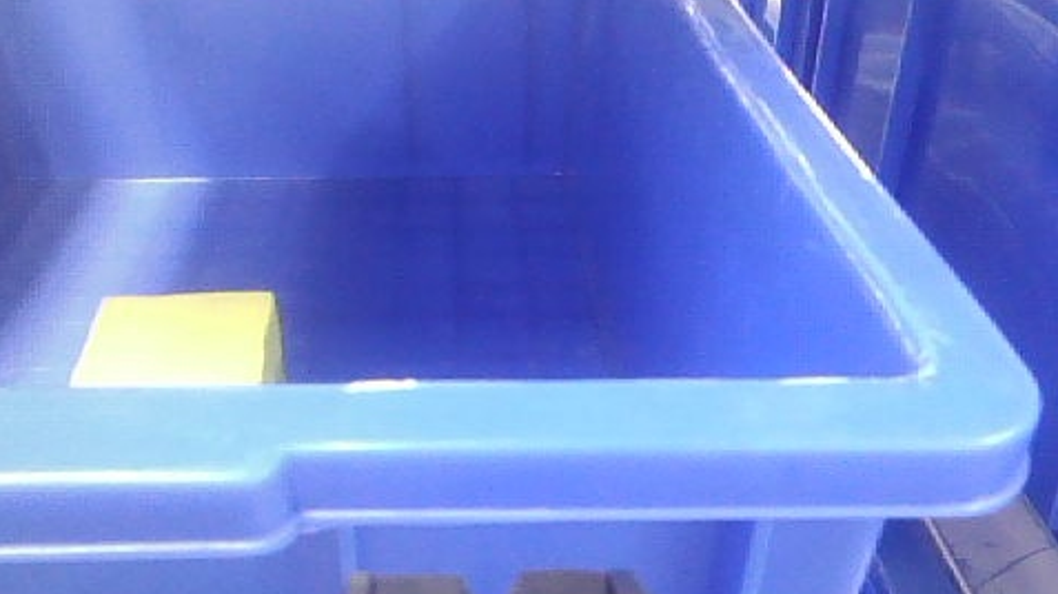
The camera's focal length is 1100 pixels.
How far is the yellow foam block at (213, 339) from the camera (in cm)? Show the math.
Physical span: about 6.4 cm
Edge pixels: (87, 339), (282, 339)
Apparent span = 282 - 87 = 195 px
Depth = focal length * physical span / apparent span = 1100 * 6.4 / 195 = 36.1 cm
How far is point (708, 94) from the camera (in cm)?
30.7
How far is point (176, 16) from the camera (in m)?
0.540
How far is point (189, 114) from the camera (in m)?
0.568
